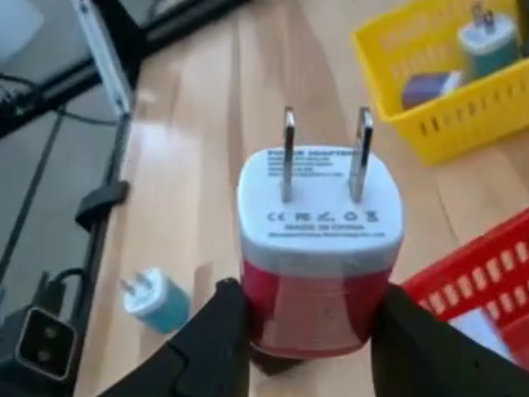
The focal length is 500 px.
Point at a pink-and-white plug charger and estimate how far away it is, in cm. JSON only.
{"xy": [317, 240], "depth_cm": 8.1}
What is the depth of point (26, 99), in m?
0.711
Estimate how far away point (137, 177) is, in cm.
48.3
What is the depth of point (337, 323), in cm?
9.4
